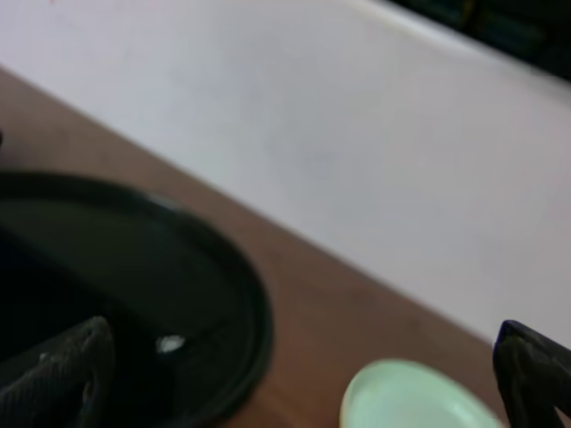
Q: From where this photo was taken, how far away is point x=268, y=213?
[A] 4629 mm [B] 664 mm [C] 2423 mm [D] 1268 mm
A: B
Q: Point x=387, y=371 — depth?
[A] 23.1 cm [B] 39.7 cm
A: B
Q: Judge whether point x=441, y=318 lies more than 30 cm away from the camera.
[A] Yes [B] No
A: A
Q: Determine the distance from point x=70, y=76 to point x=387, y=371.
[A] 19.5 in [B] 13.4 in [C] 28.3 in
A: C
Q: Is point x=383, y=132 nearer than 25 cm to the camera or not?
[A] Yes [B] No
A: B
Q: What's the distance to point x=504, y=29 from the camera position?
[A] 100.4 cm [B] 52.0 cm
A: B
